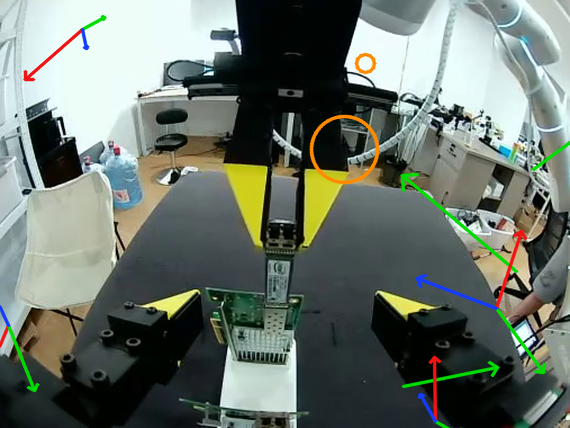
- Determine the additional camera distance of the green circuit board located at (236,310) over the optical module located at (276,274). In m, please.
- 0.025 m
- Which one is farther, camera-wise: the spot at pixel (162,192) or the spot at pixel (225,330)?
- the spot at pixel (162,192)
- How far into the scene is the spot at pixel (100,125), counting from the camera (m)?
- 1.674 m
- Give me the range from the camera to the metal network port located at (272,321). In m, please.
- 0.163 m
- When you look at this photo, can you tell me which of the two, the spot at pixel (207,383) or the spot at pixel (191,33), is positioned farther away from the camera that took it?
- the spot at pixel (191,33)
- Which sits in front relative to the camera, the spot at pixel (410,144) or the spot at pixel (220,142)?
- the spot at pixel (410,144)
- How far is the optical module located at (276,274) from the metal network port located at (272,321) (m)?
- 0.052 m
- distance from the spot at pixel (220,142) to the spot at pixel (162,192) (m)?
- 1.260 m
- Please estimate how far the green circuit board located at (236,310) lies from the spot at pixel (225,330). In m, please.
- 0.027 m
